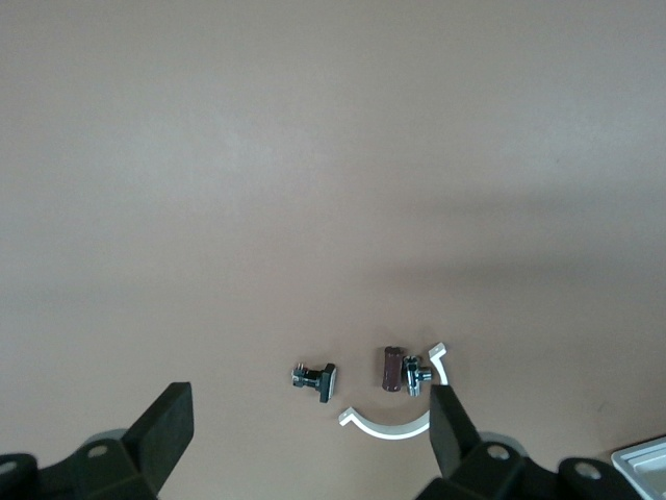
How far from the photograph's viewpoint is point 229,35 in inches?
21.35

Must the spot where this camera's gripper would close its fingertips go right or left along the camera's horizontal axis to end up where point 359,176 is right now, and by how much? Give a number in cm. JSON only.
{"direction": "right", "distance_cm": 4.3}

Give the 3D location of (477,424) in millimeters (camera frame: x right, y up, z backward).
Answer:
(222, -268, -633)

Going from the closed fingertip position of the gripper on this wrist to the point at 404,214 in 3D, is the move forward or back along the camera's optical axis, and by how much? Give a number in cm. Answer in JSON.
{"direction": "forward", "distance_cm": 41.3}

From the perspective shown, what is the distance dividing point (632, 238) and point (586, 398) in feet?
0.830

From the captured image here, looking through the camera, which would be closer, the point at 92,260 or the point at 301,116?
the point at 301,116

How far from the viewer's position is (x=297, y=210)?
1.913 feet

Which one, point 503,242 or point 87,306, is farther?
point 87,306

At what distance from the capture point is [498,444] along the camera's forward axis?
11.4 centimetres

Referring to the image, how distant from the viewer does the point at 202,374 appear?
0.637m

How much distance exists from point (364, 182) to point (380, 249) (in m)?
0.098

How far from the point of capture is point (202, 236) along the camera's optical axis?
59.6 centimetres

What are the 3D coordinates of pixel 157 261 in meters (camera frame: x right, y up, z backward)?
(-0.269, -0.011, -0.606)

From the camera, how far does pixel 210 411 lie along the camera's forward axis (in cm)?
64.9

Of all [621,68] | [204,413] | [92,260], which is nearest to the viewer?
[621,68]

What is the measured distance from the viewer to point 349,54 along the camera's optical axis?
1.773ft

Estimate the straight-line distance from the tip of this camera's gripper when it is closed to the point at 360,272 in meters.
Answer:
0.435

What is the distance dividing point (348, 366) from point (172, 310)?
284mm

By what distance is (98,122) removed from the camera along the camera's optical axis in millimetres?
571

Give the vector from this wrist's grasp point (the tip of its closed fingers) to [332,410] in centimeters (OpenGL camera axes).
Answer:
(0.4, -18.6, -47.5)

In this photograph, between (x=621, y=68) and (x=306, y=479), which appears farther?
(x=306, y=479)

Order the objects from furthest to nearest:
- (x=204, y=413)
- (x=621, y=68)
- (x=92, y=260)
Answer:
(x=204, y=413) → (x=92, y=260) → (x=621, y=68)

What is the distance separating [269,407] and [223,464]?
133mm

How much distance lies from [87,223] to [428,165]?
0.508 m

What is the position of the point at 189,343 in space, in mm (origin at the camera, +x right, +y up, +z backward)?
(-229, -139, -628)

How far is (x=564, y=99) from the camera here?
1.768ft

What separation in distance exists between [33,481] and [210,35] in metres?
0.576
